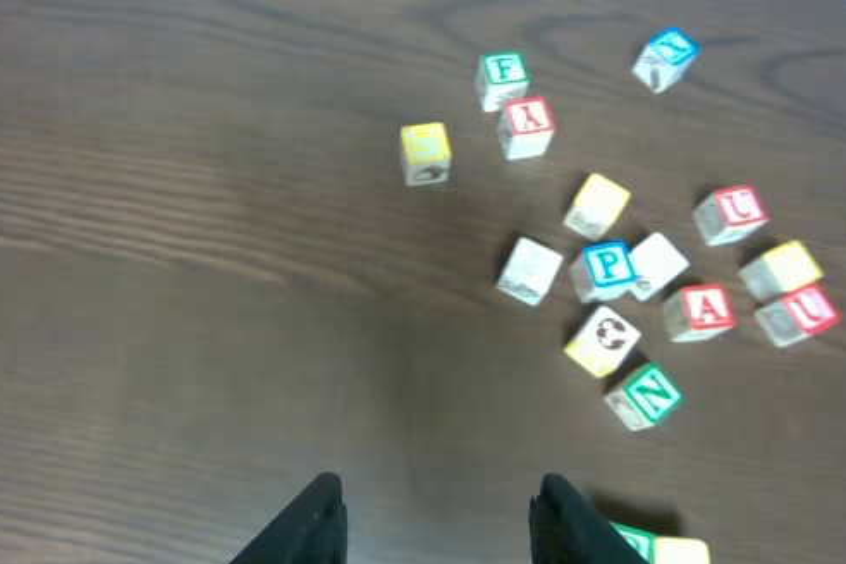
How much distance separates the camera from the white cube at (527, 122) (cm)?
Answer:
From where the picture was taken, the white cube at (527, 122) is about 39.6 centimeters away.
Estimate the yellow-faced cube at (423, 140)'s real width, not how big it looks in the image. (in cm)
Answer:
The breadth of the yellow-faced cube at (423, 140) is about 3.3 centimeters.
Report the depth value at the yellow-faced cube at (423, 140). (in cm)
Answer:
The z-distance from the camera to the yellow-faced cube at (423, 140) is 38.3 centimeters.
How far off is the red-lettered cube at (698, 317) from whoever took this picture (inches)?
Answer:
In this image, the depth of the red-lettered cube at (698, 317) is roughly 14.1 inches.
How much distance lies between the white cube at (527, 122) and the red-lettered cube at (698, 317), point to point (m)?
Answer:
The distance separating the white cube at (527, 122) and the red-lettered cube at (698, 317) is roughly 0.176 meters.
